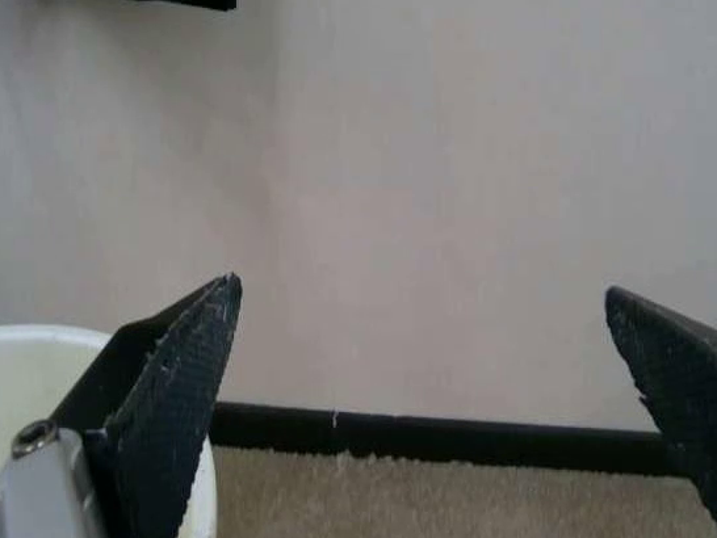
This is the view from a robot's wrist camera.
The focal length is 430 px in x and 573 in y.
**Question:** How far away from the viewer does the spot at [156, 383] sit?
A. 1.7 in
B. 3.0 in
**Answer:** B

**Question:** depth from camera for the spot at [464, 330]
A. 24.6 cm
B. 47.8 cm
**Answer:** B

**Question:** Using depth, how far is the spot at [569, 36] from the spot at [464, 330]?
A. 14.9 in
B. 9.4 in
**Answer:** B

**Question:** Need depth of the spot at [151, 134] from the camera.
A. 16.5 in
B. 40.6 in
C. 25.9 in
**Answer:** A

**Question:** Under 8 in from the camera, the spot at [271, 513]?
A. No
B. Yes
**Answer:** A

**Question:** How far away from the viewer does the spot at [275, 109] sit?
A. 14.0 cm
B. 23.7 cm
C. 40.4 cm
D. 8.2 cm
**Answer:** C

